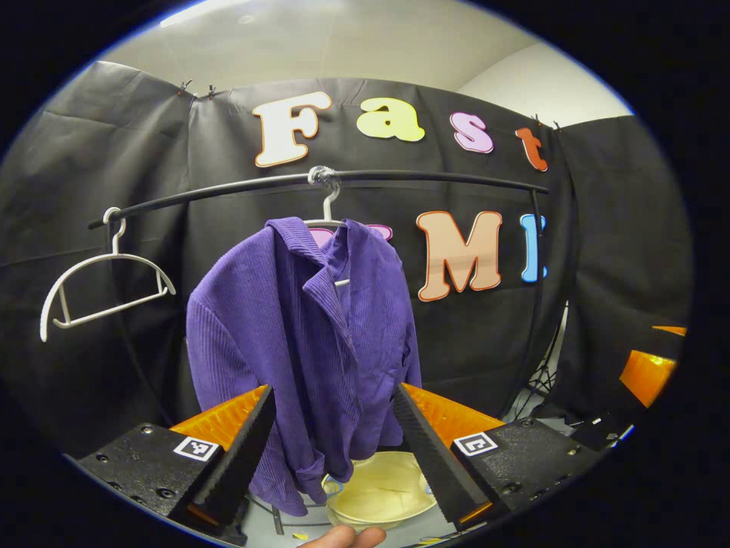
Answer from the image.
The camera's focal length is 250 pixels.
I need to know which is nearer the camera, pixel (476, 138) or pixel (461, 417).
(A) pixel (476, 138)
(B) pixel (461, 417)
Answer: (B)
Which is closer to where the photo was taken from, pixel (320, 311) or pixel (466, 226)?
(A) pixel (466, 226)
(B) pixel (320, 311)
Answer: (B)
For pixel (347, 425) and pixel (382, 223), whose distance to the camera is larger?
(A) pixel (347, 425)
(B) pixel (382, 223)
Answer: (B)
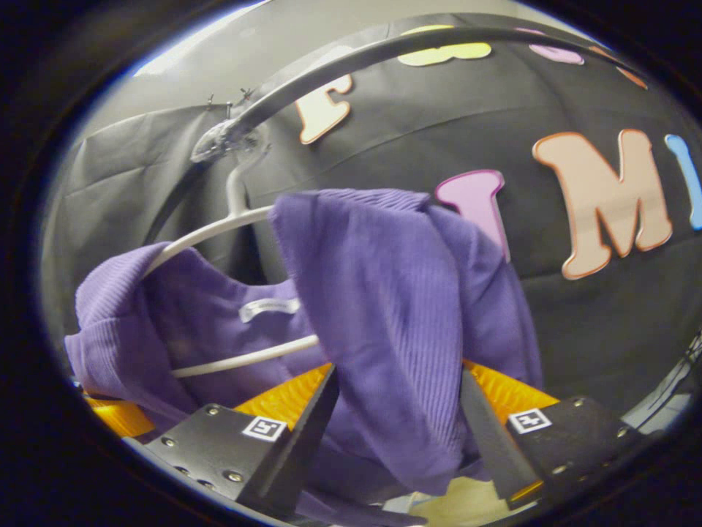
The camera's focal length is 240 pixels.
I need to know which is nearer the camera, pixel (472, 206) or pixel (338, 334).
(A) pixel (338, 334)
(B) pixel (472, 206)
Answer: (A)
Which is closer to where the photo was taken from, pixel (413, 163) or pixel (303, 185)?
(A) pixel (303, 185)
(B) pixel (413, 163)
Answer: (B)
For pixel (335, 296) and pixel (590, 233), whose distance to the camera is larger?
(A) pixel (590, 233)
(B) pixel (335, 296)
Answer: (A)
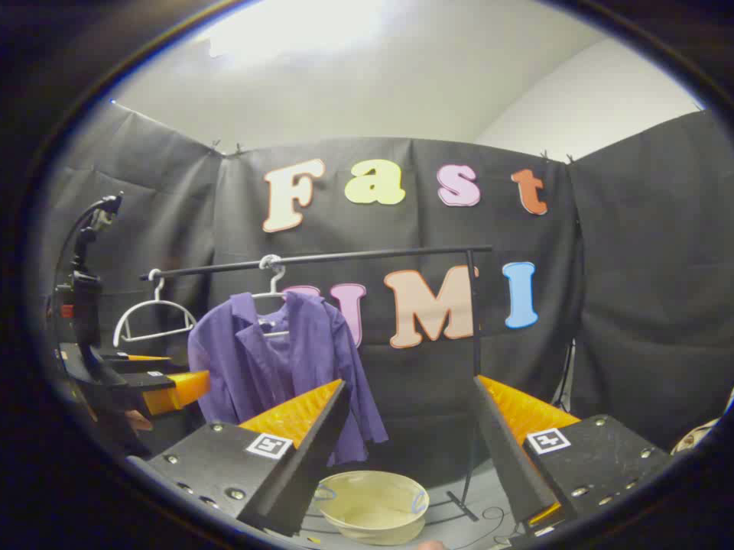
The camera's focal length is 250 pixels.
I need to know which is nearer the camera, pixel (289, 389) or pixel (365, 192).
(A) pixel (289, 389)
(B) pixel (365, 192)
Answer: (A)
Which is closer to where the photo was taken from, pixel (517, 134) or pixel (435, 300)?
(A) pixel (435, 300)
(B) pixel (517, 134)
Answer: (A)
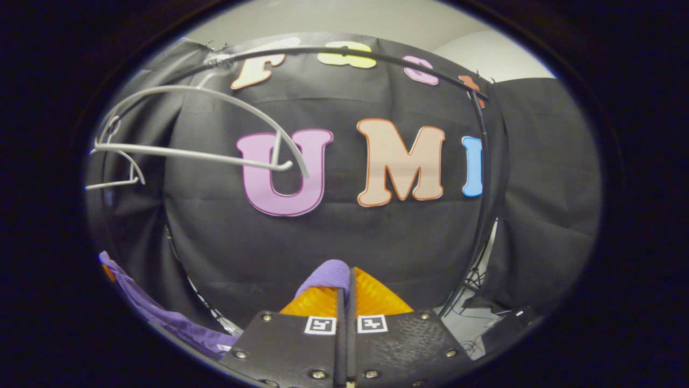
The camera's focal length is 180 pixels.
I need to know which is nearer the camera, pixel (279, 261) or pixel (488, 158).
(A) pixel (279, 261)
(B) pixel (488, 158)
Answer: (B)
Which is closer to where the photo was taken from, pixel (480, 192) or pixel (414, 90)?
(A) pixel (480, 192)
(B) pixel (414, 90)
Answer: (B)
